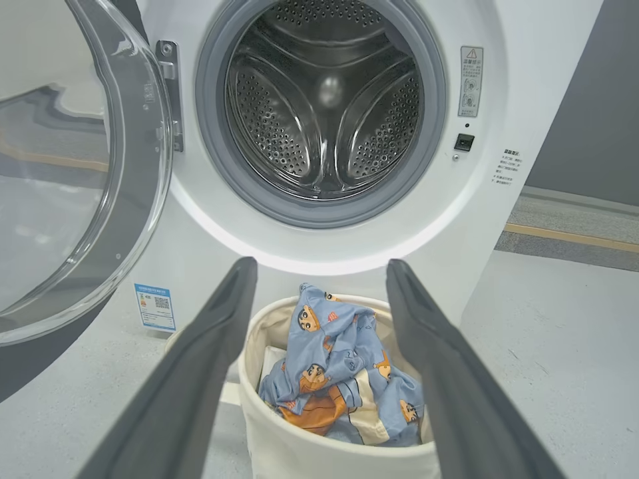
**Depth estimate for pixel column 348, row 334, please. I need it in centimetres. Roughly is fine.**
50 centimetres.

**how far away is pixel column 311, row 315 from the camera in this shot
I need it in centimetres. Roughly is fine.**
54 centimetres.

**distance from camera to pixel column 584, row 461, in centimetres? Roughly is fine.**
58 centimetres.

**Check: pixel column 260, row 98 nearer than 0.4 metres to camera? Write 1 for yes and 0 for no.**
0

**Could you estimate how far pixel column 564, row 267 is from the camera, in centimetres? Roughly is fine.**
128 centimetres.

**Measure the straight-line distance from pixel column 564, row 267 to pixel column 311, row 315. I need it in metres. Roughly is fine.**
1.28 metres.

